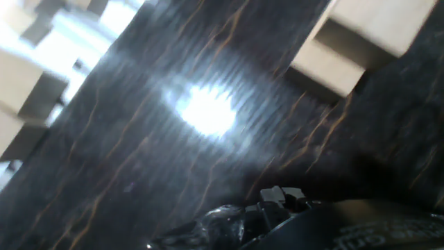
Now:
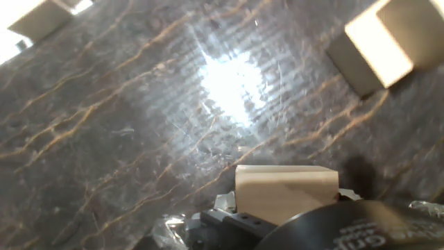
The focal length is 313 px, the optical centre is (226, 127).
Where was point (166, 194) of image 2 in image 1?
out of view
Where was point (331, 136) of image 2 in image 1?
[319, 146]
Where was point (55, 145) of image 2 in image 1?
[75, 248]
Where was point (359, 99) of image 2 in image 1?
[330, 106]
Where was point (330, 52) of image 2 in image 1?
[289, 75]
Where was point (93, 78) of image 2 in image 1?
[88, 174]
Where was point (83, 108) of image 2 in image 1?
[89, 205]
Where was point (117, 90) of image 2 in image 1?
[114, 177]
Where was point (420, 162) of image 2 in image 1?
[403, 141]
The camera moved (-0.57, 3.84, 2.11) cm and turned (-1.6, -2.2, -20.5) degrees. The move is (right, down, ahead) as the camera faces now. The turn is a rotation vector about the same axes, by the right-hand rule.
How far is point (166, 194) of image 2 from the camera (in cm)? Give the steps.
Same point in image 1: out of view, so can't triangulate
Depth ≈ 31.7 cm
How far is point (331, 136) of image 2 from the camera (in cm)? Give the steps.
Same point in image 1: (319, 146)
Lens distortion: small
With the camera's turn undone = (319, 146) rotated by (1.6, 2.2, 20.5) degrees = (321, 171)
Shift in y = 171 − 136 = 35 px
Pixels from centre = 171 − 127 = 44 px
Depth = (focal length × move down − pixels from centre × move ahead) ÷ shift = (313 × 3.84 − 44 × 2.11) ÷ 35 = (1201.92 − 92.84) ÷ 35 = 1109.08 ÷ 35 = 31.7 cm
